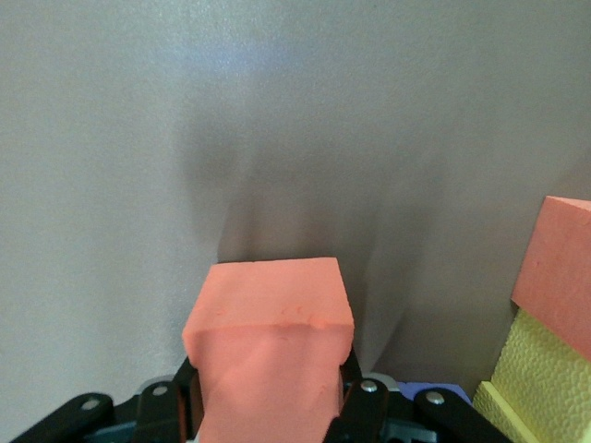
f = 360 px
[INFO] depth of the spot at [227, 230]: 0.176 meters
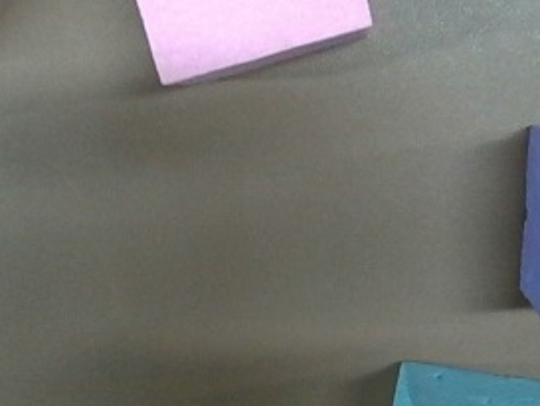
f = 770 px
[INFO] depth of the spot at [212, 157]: 0.282 meters
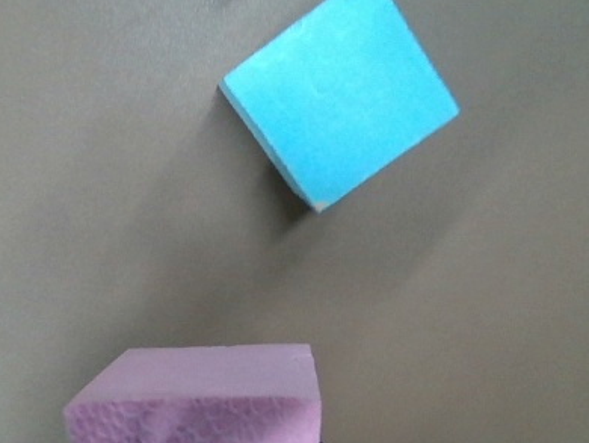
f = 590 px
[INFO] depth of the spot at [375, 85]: 0.208 meters
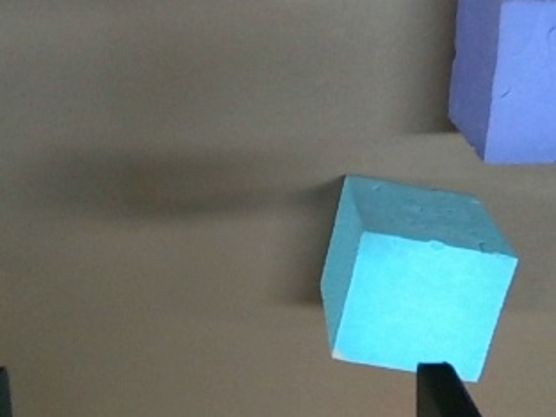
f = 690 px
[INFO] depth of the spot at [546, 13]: 0.230 meters
